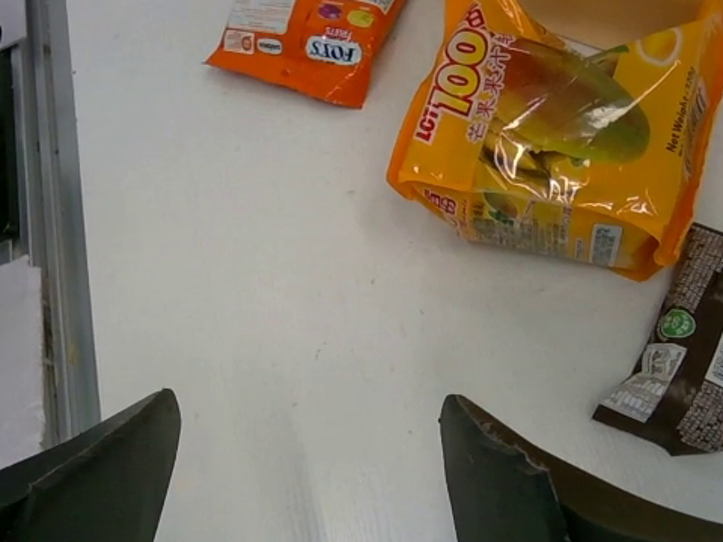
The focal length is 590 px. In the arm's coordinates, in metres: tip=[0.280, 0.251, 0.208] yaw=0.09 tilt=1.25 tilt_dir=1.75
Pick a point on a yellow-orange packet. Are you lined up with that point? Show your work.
Yellow-orange packet: pixel (549, 149)
Where the gripper would land if it went straight down: (410, 491)
Gap right in the image ≈ 0.083 m
Gap up in the image ≈ 0.149 m
Image right, in the arm's axes = (cos(yaw), sin(yaw)) = (cos(0.09), sin(0.09)) = (0.996, 0.090)
Image up, in the arm's axes = (-sin(yaw), cos(yaw)) = (-0.090, 0.996)
Move = gap right · image right + gap up · image up = 0.083 · (0.996, 0.090) + 0.149 · (-0.090, 0.996) = (0.069, 0.156) m
New position = tip + move = (0.280, 0.251) + (0.069, 0.156) = (0.349, 0.407) m
Distance to move = √(0.069² + 0.156²) = 0.171 m
Lined up (within 0.02 m)? 0.171 ≥ 0.02, so no
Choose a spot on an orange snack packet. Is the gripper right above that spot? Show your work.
Orange snack packet: pixel (305, 32)
Where the gripper would land if it went straight down: (410, 491)
Gap right in the image ≈ -0.057 m
Gap up in the image ≈ 0.309 m
Image right, in the arm's axes = (cos(yaw), sin(yaw)) = (cos(0.09), sin(0.09)) = (0.996, 0.090)
Image up, in the arm's axes = (-sin(yaw), cos(yaw)) = (-0.090, 0.996)
Move = gap right · image right + gap up · image up = -0.057 · (0.996, 0.090) + 0.309 · (-0.090, 0.996) = (-0.085, 0.303) m
New position = tip + move = (0.280, 0.251) + (-0.085, 0.303) = (0.195, 0.554) m
Distance to move = √((-0.085)² + 0.303²) = 0.315 m
Lined up (within 0.02 m)? 0.315 ≥ 0.02, so no
